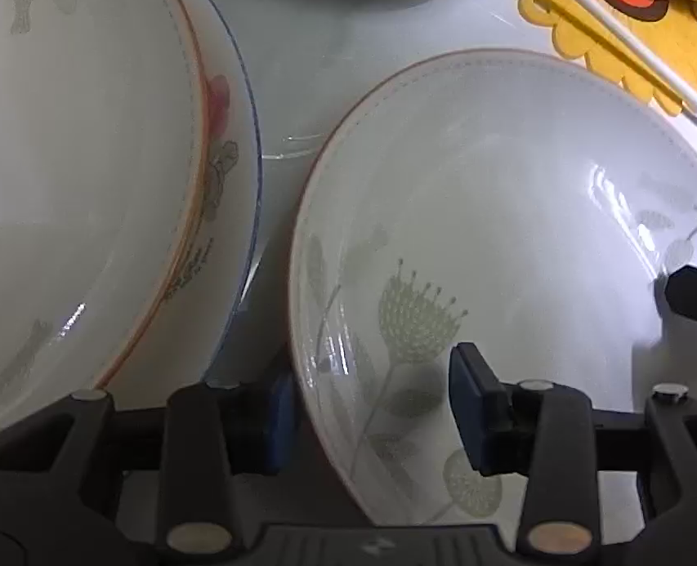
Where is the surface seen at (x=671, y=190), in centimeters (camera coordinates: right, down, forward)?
(12.5, -3.4, 21.3)

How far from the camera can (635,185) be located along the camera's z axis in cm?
21.3

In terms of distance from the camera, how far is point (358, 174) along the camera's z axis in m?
0.17

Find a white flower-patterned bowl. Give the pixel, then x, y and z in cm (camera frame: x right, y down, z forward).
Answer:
[511, 209], at (5.6, -2.5, 20.5)

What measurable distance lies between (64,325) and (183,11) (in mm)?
86

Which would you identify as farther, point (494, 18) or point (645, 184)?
point (494, 18)

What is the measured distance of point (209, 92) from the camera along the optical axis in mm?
147

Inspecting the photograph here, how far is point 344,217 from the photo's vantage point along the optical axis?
17.5 centimetres

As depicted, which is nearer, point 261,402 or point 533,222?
point 261,402

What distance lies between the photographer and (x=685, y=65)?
273mm

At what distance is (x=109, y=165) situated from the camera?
0.487 feet

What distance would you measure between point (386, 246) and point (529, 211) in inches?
2.19

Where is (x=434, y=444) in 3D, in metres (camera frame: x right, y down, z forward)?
(0.025, 0.049, 0.179)

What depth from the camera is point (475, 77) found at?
190mm

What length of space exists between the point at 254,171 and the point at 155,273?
1.65 inches

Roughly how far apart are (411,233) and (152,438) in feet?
0.38

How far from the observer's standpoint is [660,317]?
210 millimetres

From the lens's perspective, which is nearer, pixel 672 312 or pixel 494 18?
pixel 672 312
